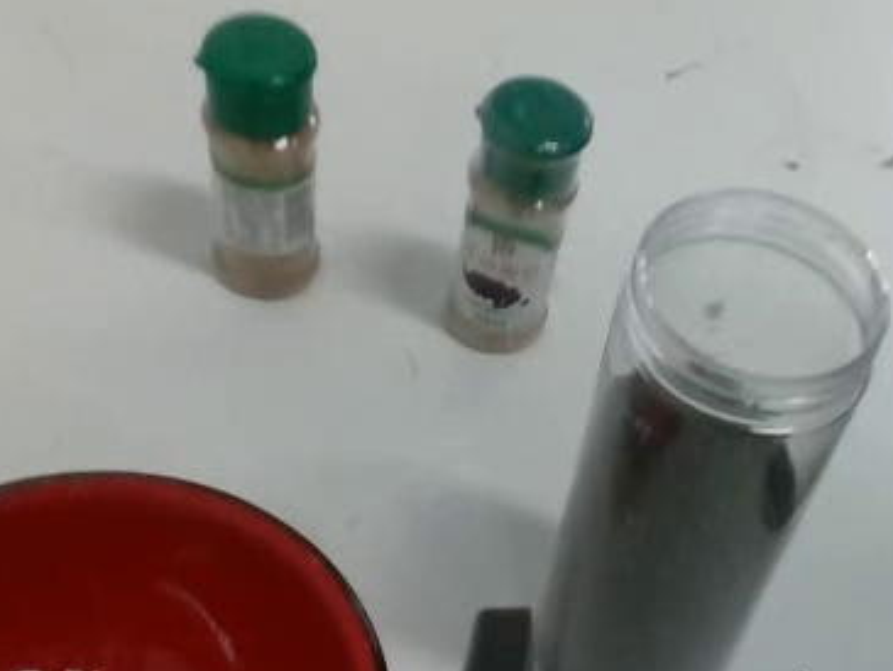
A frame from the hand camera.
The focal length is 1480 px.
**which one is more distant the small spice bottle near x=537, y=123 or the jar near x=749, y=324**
The small spice bottle.

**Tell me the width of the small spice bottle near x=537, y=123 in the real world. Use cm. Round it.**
3 centimetres.

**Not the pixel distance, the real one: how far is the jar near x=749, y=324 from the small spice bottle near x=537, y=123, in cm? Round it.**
17 centimetres.

